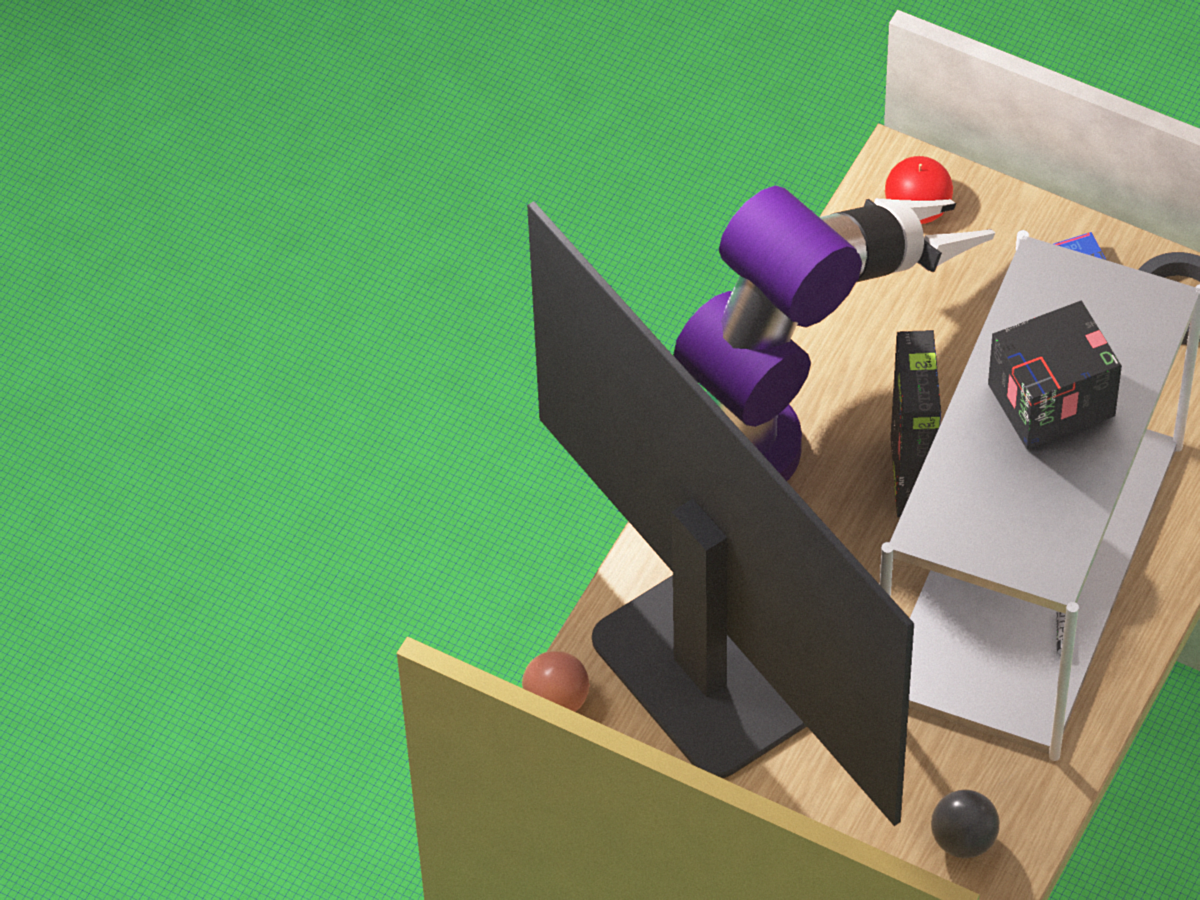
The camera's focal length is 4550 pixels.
The span of the ball at [965, 824] from edge to edge is 0.06 metres.
The monitor lies at roughly 4.32 metres from the camera.
The box at [913, 409] lies at roughly 4.49 metres from the camera.
